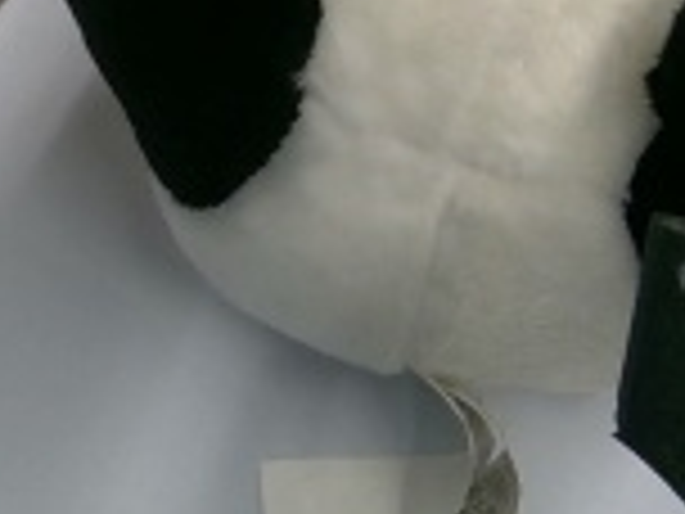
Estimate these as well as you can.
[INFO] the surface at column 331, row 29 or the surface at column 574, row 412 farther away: surface at column 574, row 412
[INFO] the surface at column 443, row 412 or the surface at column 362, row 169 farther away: surface at column 443, row 412
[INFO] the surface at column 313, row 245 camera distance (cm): 18
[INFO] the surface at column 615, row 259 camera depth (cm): 17
